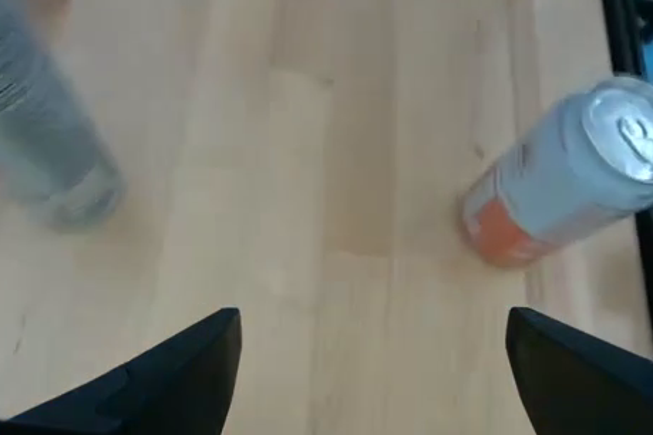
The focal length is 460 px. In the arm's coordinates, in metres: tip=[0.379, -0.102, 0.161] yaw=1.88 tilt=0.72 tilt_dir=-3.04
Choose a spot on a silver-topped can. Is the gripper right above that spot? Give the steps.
Silver-topped can: pixel (574, 167)
Where the gripper would land: (293, 377)
Gap right in the picture ≈ 0.112 m
Gap up in the picture ≈ 0.084 m
Picture right, in the arm's axes = (cos(yaw), sin(yaw)) = (cos(1.88), sin(1.88)) = (-0.304, 0.953)
Picture up, in the arm's axes = (-sin(yaw), cos(yaw)) = (-0.953, -0.304)
Move = gap right × picture right + gap up × picture up = 0.112 × (-0.304, 0.953) + 0.084 × (-0.953, -0.304) = (-0.114, 0.081) m
New position = tip + move = (0.379, -0.102) + (-0.114, 0.081) = (0.265, -0.021) m
Length of the move = √((-0.114)² + 0.081²) = 0.140 m
Lined up (within 0.02 m)? 0.140 ≥ 0.02, so no
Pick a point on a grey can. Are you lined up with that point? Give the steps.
Grey can: pixel (17, 107)
Where the gripper would land: (293, 377)
Gap right in the picture ≈ -0.117 m
Gap up in the picture ≈ 0.086 m
Picture right, in the arm's axes = (cos(yaw), sin(yaw)) = (cos(1.88), sin(1.88)) = (-0.304, 0.953)
Picture up, in the arm's axes = (-sin(yaw), cos(yaw)) = (-0.953, -0.304)
Move = gap right × picture right + gap up × picture up = -0.117 × (-0.304, 0.953) + 0.086 × (-0.953, -0.304) = (-0.046, -0.138) m
New position = tip + move = (0.379, -0.102) + (-0.046, -0.138) = (0.333, -0.240) m
Length of the move = √((-0.046)² + (-0.138)²) = 0.145 m
Lined up (within 0.02 m)? 0.145 ≥ 0.02, so no
